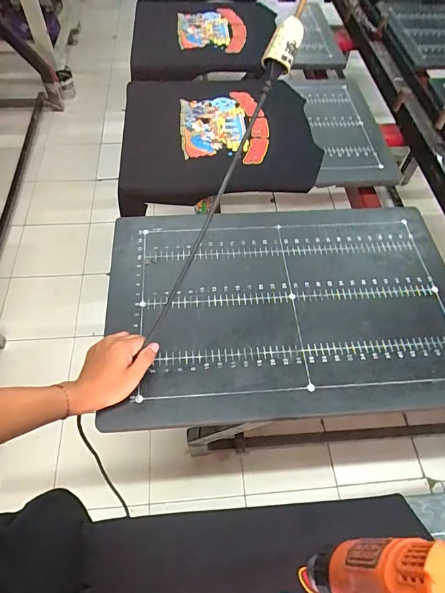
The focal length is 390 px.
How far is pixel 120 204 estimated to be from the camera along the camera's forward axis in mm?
842

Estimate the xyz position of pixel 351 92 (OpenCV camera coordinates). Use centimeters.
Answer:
(33.8, -53.7, 101.1)

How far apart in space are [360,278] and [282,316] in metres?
0.163

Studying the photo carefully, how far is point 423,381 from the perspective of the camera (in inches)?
22.95

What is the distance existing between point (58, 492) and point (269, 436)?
89.3 centimetres

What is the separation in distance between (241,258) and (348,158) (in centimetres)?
37.6

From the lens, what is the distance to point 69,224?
2067 millimetres

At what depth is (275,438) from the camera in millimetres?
1322

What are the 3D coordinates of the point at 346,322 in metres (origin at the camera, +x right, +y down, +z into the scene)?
(0.203, 0.042, 0.629)

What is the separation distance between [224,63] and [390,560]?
1188 millimetres

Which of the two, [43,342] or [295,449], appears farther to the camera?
[43,342]

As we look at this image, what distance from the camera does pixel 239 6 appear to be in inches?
51.48

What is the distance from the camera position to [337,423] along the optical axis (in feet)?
4.431

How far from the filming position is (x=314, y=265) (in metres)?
0.697

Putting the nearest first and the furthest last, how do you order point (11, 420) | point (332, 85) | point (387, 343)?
point (11, 420) < point (387, 343) < point (332, 85)

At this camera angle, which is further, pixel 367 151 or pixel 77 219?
pixel 77 219

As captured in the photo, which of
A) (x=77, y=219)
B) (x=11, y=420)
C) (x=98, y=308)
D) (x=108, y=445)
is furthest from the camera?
(x=77, y=219)

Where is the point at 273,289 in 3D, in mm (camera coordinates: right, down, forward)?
(87, -12, 665)

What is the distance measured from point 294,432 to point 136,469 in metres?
0.562

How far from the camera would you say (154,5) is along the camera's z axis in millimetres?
1180

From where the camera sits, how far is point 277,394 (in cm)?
56.0

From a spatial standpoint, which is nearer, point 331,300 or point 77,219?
point 331,300

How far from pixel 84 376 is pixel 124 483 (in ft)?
3.224
